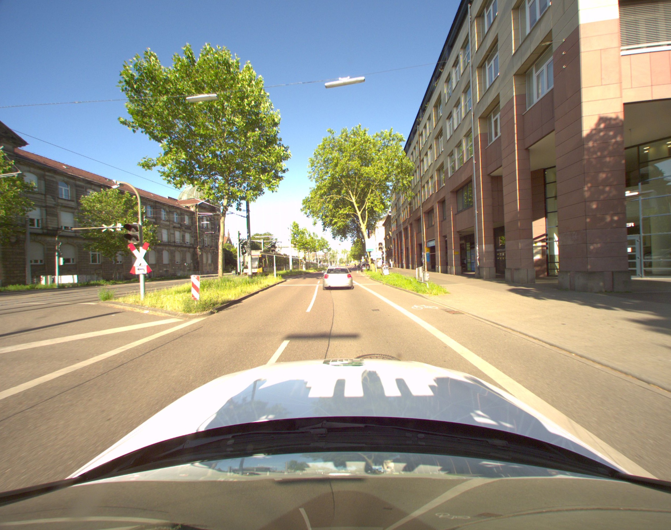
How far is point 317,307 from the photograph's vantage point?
353 inches

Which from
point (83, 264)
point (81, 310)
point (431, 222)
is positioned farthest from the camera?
point (83, 264)

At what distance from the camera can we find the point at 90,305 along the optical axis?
9.73 metres

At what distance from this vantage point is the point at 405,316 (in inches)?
288

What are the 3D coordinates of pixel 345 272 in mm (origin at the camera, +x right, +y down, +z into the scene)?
(292, 508, 14072)

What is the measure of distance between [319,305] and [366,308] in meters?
1.80

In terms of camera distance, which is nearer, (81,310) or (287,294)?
(81,310)

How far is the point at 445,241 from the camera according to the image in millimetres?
25275

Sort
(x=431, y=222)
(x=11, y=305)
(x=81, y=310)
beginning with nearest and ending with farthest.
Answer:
(x=81, y=310) < (x=11, y=305) < (x=431, y=222)

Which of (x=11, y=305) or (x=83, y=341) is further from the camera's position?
(x=11, y=305)

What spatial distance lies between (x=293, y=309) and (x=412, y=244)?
115 feet

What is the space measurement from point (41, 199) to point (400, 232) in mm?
54765

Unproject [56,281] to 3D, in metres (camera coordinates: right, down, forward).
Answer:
(-31.40, 1.96, 27.73)

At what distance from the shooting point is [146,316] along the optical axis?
304 inches

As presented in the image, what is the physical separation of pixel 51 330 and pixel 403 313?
9063mm

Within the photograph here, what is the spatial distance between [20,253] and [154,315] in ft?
125

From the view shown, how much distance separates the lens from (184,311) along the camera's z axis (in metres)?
7.66

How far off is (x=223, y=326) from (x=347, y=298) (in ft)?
19.3

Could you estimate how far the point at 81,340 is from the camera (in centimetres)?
531

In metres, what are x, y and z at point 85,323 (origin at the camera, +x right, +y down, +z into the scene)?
(-6.93, 1.60, 6.82)

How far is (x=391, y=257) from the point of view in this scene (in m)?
65.9

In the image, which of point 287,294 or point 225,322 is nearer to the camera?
point 225,322

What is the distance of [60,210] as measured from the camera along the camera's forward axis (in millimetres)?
34330
